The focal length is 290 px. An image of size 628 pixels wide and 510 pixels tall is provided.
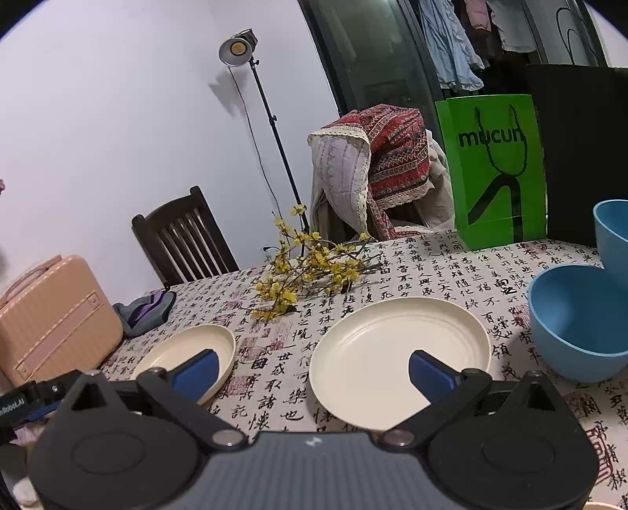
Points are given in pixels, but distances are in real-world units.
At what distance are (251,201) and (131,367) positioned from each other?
1.39 meters

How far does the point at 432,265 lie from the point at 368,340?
0.21 metres

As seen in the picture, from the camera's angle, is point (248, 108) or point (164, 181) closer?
point (164, 181)

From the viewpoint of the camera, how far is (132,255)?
32.63 inches

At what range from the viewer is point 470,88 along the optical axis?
179.6 centimetres

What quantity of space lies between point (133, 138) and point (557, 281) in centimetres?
125.5

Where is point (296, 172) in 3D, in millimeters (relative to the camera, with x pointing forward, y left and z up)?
(1713, 117, 686)

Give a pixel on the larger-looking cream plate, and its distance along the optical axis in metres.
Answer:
[393, 353], 0.338 metres

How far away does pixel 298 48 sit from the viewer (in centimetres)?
141.7

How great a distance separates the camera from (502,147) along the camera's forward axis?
37.8 centimetres

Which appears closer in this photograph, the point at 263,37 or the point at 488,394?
the point at 488,394

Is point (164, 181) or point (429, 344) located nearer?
point (429, 344)

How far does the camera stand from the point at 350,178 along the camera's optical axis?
0.92 m

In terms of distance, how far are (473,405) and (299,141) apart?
1835 millimetres

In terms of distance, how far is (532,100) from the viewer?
1.058ft

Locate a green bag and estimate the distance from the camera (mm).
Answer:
(495, 169), 403 mm

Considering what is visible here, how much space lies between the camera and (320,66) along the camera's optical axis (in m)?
1.50

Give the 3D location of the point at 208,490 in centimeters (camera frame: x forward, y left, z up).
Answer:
(3.9, 1.8, -3.6)

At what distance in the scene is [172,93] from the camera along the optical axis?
1.05 meters
